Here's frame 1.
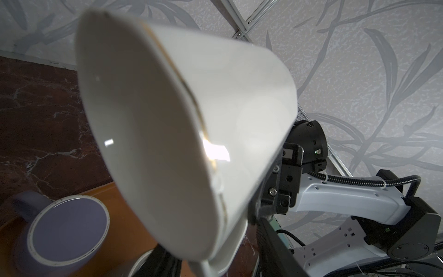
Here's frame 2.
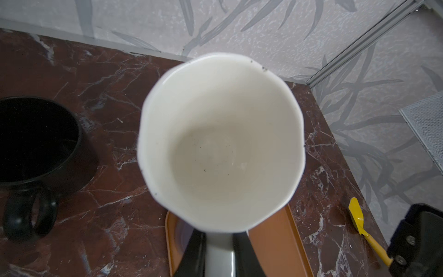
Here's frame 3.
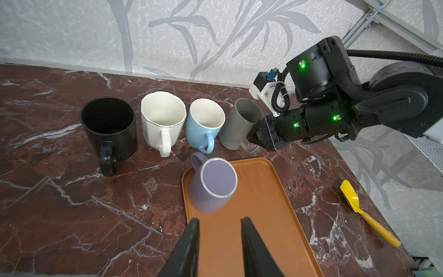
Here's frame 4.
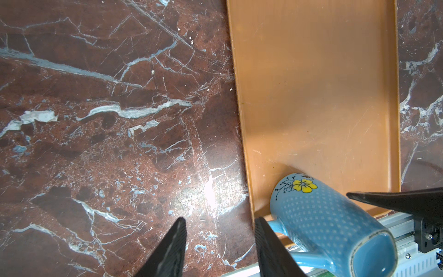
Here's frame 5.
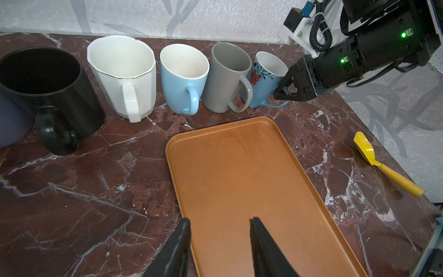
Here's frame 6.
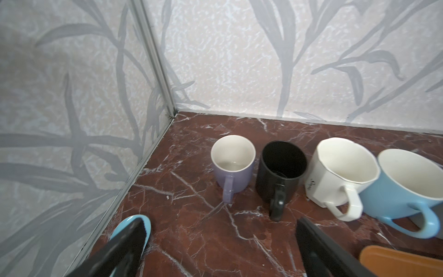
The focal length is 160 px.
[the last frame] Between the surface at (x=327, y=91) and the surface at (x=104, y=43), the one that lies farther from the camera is the surface at (x=327, y=91).
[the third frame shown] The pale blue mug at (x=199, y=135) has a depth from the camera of 35cm.
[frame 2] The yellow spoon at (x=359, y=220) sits 46cm from the camera.
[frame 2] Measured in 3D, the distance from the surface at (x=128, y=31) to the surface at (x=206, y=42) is 18cm.
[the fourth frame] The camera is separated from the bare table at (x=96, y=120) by 18cm.
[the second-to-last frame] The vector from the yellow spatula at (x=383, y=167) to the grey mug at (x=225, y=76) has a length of 51cm.
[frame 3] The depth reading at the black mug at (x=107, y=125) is 33cm.
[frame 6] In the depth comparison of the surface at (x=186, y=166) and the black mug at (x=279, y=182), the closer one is the black mug at (x=279, y=182).
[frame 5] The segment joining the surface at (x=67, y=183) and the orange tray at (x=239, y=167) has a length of 27cm.
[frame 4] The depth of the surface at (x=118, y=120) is 18cm.
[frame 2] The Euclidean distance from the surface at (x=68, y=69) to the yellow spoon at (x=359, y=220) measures 78cm.
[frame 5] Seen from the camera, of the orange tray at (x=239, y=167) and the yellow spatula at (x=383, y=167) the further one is the yellow spatula.
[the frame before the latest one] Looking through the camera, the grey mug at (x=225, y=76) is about 29cm away.
